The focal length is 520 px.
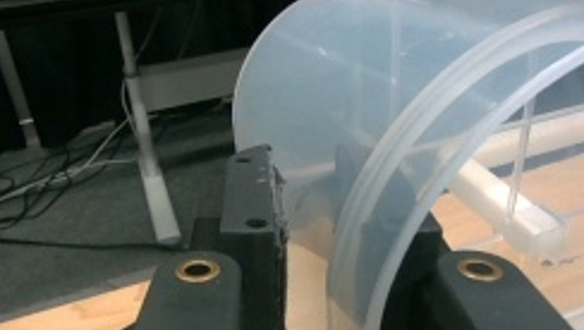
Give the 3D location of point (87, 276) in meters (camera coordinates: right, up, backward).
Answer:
(-0.560, -0.304, -1.378)

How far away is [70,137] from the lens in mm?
1980

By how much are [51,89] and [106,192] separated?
1.524ft

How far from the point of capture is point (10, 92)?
72.61 inches

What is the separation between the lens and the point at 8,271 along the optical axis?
1.390 m

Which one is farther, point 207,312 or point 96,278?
point 96,278

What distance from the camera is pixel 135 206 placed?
164.5 cm

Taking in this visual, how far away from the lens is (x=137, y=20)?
1.775 meters

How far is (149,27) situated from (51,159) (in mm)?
610

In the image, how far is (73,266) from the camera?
1.409 m

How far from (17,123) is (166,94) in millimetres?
646

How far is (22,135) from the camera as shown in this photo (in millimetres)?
1921

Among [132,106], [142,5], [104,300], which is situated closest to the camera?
[104,300]

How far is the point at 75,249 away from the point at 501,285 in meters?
1.561

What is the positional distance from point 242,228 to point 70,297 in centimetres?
139.3

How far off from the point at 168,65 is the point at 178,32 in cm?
26.5

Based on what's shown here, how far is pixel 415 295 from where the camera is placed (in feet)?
0.267

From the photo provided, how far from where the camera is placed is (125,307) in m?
0.414

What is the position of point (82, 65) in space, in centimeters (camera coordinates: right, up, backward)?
(-76.7, 36.2, -188.9)

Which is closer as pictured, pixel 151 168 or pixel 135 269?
pixel 135 269

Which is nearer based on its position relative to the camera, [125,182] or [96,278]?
[96,278]

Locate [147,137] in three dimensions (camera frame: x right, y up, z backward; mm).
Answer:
(-470, 88, -1671)

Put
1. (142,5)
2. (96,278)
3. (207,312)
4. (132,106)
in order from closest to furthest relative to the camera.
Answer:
(207,312) → (142,5) → (96,278) → (132,106)
